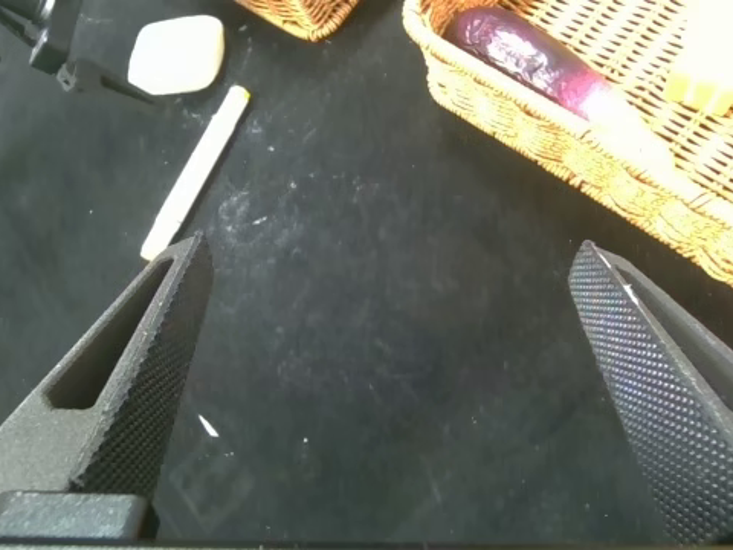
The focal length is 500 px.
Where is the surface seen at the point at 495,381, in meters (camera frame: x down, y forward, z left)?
(0.061, 0.284, -0.073)

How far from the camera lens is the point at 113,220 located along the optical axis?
415 mm

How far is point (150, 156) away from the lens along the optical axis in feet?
1.38

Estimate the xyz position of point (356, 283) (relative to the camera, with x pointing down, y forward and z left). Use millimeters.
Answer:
(6, 328, 7)

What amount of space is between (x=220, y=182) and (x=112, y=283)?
0.12 m

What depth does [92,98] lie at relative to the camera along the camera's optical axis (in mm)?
464

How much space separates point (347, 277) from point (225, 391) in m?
0.12

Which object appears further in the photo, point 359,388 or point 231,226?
point 231,226

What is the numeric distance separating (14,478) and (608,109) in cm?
27.8

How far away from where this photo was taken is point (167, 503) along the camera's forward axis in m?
0.33

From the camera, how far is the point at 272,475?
0.32 m

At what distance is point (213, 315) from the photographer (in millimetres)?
360

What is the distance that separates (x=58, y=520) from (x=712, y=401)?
0.10 metres

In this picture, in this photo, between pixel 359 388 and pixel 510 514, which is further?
pixel 359 388

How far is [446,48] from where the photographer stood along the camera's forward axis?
0.27 m

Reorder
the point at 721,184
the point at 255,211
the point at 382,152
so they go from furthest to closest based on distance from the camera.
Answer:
the point at 255,211 → the point at 382,152 → the point at 721,184

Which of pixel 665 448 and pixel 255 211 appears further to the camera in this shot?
pixel 255 211

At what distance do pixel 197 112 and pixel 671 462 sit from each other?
417mm

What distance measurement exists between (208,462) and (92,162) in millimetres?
291

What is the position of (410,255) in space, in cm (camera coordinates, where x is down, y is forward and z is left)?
(-1.2, 32.0, -2.8)

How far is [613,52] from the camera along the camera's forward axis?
0.30 metres

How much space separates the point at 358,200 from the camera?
343 millimetres

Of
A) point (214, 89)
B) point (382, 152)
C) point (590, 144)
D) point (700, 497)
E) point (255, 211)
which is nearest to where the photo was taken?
point (700, 497)
